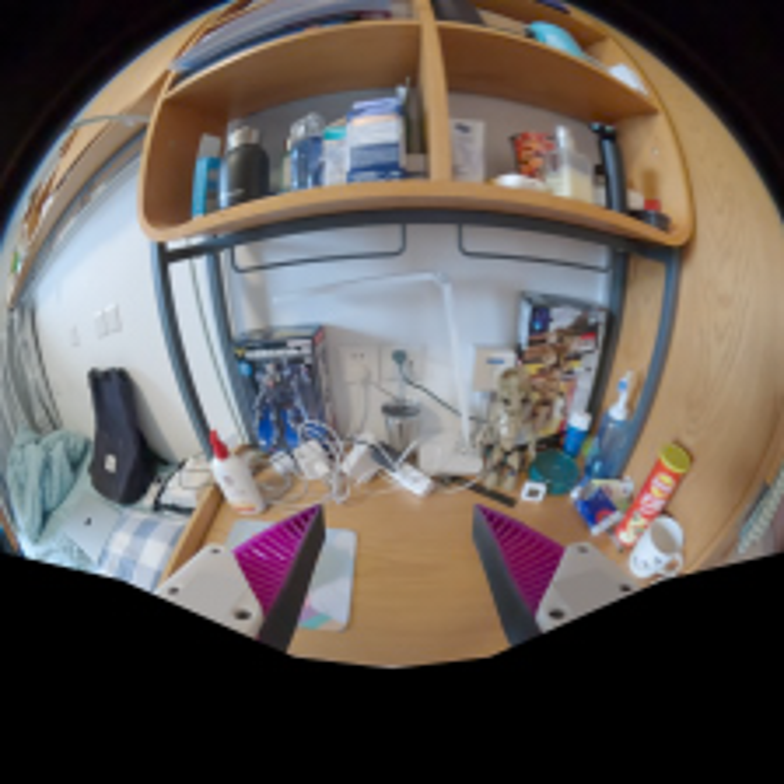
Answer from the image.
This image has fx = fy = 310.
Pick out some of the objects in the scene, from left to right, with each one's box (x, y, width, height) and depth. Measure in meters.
- black thermos bottle: [217, 126, 53, 84]; 0.280 m
- blue model kit box: [234, 326, 102, 129]; 0.600 m
- white desk lamp: [273, 273, 210, 203]; 0.662 m
- clear blue bottle: [290, 112, 36, 77]; 0.270 m
- white power strip: [388, 462, 46, 35]; 0.589 m
- clear blue bottle: [584, 371, 50, 109]; 0.507 m

